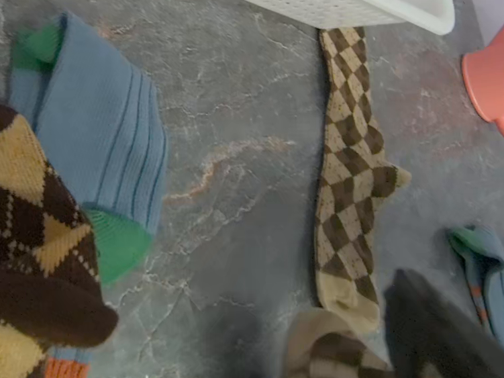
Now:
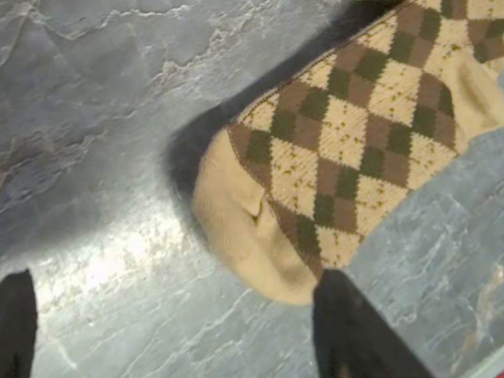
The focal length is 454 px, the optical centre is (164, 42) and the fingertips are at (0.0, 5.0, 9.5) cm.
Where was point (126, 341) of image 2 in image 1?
out of view
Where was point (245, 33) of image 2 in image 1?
[278, 331]
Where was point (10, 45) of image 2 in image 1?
[172, 305]
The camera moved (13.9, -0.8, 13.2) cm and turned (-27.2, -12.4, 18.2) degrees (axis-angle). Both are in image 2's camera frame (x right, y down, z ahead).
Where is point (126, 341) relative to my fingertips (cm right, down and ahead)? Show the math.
Same point in image 1: out of view, so can't triangulate
Estimated depth: about 16.0 cm
Right of the camera: about -1.4 cm
Down from the camera: about 9.9 cm
From the fingertips = (right, down, depth) - fingertips = (-1.4, 9.9, 16.0) - (0.0, 5.0, 9.5) = (-1.4, 4.9, 6.5) cm
Is that point where the fingertips would close? no
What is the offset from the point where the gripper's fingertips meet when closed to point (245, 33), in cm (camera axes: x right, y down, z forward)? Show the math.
Same point in image 1: (278, 331)
Lens distortion: small
Corrected for the turn = (278, 331) rotated by (27.2, 12.4, -18.2) degrees = (414, 40)
Disparity in x = 414 - 245 = 169 px
Pixels from centre = 414 - 164 = 250 px
Depth = (focal length * move right - pixels from centre * move ahead) / disparity = (454 * 13.9 - 250 * 13.2) / 169 = (6310.6 - 3300) / 169 = 3010.6 / 169 = 17.8 cm
Right of the camera = (x - centre x) * depth / focal length = (245 - 164) * 17.8 / 454 = 3.2 cm
Down from the camera = (y - centre y) * depth / focal length = (33 - 42) * 17.8 / 454 = -0.4 cm
From the fingertips = (right, down, depth) - fingertips = (3.2, -0.4, 17.8) - (0.0, 5.0, 9.5) = (3.2, -5.4, 8.3) cm
Is that point where the fingertips would close? no
